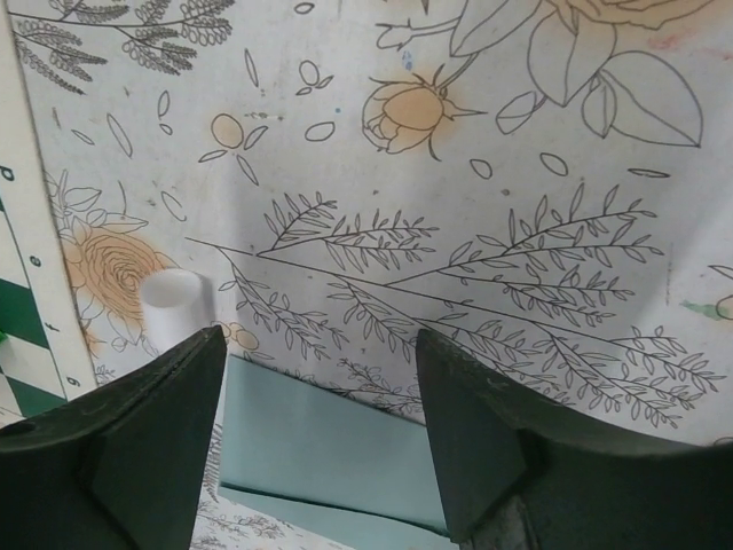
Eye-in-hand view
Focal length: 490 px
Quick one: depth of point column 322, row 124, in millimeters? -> 120 millimeters.
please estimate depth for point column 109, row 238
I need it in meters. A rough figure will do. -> 0.16 meters.
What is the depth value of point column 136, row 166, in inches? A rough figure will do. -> 6 inches.
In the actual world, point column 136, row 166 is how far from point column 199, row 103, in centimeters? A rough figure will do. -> 3 centimeters.
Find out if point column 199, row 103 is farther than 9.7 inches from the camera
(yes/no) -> No.
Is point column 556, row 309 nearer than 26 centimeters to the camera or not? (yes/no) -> Yes.
